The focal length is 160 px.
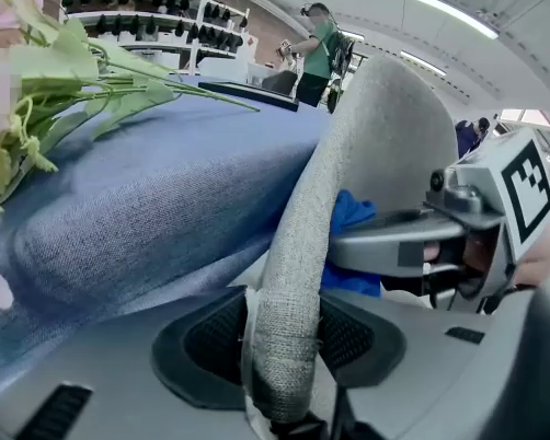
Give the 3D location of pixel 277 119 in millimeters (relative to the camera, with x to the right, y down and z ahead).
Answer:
(3, -121, 178)

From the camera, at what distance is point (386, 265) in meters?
0.107

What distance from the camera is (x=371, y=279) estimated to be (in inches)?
4.84

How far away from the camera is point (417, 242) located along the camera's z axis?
0.317 ft

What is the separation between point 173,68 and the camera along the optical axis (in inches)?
71.03

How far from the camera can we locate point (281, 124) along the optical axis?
0.166m

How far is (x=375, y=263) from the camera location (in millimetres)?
111

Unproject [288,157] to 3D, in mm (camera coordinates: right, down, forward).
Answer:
(10, -48, 119)

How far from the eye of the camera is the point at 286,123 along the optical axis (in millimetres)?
175

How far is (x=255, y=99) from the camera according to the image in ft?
0.891

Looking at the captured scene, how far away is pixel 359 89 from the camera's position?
0.430 ft

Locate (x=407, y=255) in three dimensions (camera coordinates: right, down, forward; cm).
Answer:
(9.5, 2.8, 10.0)
